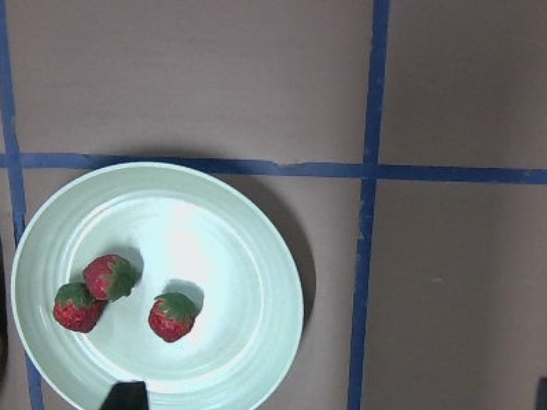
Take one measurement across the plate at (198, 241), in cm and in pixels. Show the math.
True span ~ 19.5 cm
Opposite edges: (15, 253), (299, 340)
Apparent span = sqrt((299 - 15)**2 + (340 - 253)**2) = 297 px
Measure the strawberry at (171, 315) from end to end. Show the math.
True span ~ 3.0 cm
Opposite edges: (162, 338), (181, 295)
Apparent span = sqrt((181 - 162)**2 + (338 - 295)**2) = 47 px
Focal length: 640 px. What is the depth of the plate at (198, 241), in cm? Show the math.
Distance = focal length * true span / apparent span = 640 * 19.5 / 297 = 42.0 cm
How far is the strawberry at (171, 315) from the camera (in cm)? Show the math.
Distance = focal length * true span / apparent span = 640 * 3.0 / 47 = 40.9 cm
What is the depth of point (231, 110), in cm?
41.0
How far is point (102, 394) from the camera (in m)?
0.460
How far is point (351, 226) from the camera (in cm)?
42.7
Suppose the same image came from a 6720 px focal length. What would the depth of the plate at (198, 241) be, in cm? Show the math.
Distance = focal length * true span / apparent span = 6720 * 19.5 / 297 = 441.2 cm
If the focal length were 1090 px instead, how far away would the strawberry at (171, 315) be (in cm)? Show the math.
Distance = focal length * true span / apparent span = 1090 * 3.0 / 47 = 69.6 cm
